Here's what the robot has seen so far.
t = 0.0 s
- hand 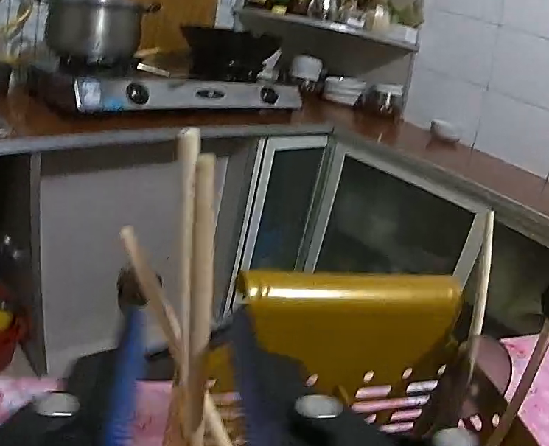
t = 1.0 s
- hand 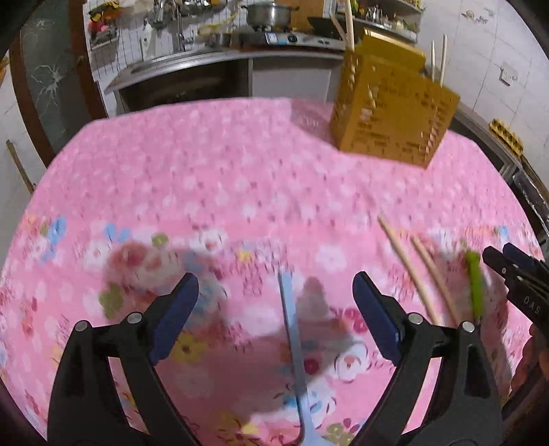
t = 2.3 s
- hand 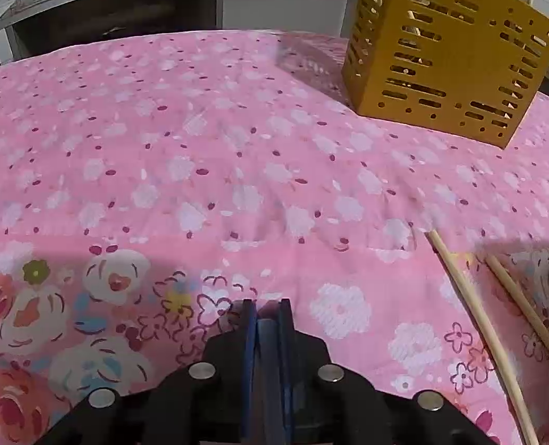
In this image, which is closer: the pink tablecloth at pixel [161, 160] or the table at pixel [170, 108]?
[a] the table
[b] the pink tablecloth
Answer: b
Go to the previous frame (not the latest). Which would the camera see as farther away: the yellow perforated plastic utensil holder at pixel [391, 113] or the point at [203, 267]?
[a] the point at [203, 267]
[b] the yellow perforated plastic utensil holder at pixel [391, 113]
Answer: b
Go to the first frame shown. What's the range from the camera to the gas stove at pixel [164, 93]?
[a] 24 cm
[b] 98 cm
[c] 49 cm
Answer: b
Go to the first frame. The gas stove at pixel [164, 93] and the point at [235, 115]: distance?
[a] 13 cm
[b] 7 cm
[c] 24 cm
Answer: c
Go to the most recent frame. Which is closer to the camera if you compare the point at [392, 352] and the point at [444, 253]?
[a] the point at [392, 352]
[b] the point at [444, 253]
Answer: a
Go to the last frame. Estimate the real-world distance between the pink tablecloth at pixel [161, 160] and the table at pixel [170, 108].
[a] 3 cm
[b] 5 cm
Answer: b
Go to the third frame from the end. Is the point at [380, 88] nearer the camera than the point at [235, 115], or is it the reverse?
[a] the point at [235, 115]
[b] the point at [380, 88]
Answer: a
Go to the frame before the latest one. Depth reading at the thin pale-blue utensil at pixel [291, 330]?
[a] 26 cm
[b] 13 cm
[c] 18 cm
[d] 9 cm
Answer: b
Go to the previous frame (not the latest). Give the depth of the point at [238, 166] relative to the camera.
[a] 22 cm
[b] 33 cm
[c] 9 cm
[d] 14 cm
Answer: a
